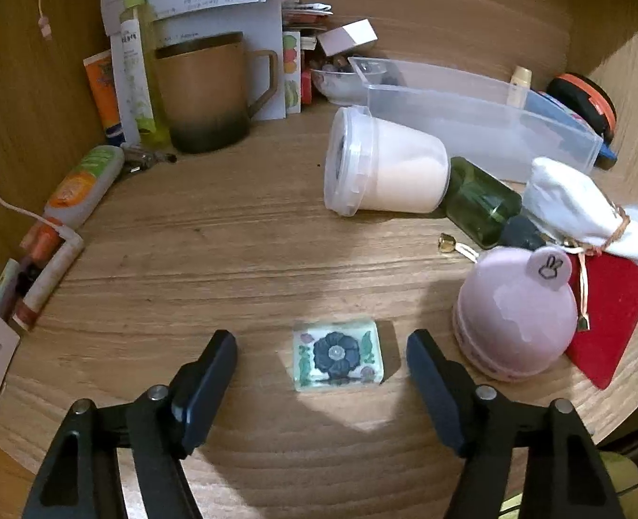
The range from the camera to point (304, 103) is 12.8 inches.
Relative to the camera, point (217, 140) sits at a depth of 10.0 inches.
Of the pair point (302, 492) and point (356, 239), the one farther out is point (356, 239).
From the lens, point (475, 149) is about 8.2 inches away.
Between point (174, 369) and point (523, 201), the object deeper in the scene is point (523, 201).
